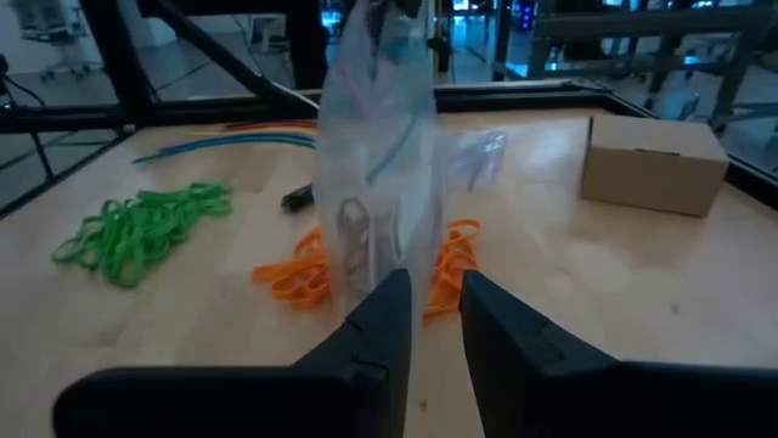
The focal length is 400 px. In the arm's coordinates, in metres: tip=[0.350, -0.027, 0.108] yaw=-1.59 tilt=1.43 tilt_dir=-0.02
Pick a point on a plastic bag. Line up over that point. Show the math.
Plastic bag: pixel (362, 96)
Where the gripper would land: below the picture
Error right in the picture: about -0.023 m
Error up in the picture: about 0.089 m
Picture right, in the arm's axes = (cos(yaw), sin(yaw)) = (cos(-1.59), sin(-1.59)) = (-0.019, -1.000)
Picture up, in the arm's axes = (-sin(yaw), cos(yaw)) = (1.000, -0.019)
Move = error right * picture right + error up * picture up = -0.023 * (-0.019, -1.000) + 0.089 * (1.000, -0.019) = (0.089, 0.021) m
New position = tip + move = (0.350, -0.027) + (0.089, 0.021) = (0.439, -0.006) m
Length of the move = sqrt(0.089^2 + 0.021^2) = 0.091 m
Lined up to begin with (within 0.02 m)? 0.091 >= 0.02, so no
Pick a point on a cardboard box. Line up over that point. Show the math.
Cardboard box: pixel (654, 163)
Where the gripper would land: below the picture
Error right in the picture: about 0.212 m
Error up in the picture: about 0.230 m
Picture right, in the arm's axes = (cos(yaw), sin(yaw)) = (cos(-1.59), sin(-1.59)) = (-0.019, -1.000)
Picture up, in the arm's axes = (-sin(yaw), cos(yaw)) = (1.000, -0.019)
Move = error right * picture right + error up * picture up = 0.212 * (-0.019, -1.000) + 0.230 * (1.000, -0.019) = (0.226, -0.216) m
New position = tip + move = (0.350, -0.027) + (0.226, -0.216) = (0.576, -0.243) m
Length of the move = sqrt(0.226^2 + (-0.216)^2) = 0.313 m
Lined up to begin with (within 0.02 m)? 0.313 >= 0.02, so no
